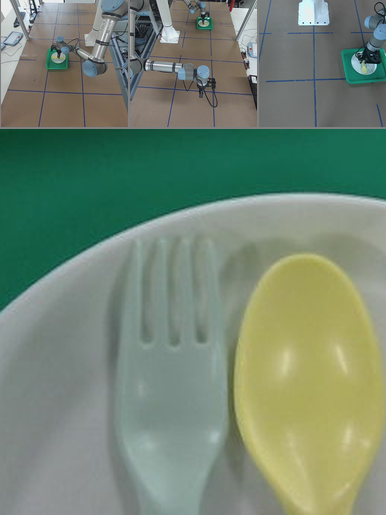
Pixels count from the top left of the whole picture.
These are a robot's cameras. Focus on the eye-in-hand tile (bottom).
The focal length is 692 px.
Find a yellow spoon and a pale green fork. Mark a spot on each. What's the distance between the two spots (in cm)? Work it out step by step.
Yellow spoon: pixel (309, 372), depth: about 15.2 cm
Pale green fork: pixel (169, 386), depth: about 15.2 cm
Difference in the image plane: about 3.1 cm
Depth difference = 15.2 - 15.2 = 0.0 cm
Straight-line distance = sqrt(difference in the image plane^2 + depth difference^2) = sqrt(3.1^2 + 0.0^2) = 3.1 cm
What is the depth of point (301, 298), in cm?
15.4
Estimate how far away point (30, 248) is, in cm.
16.6
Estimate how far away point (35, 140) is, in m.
0.167
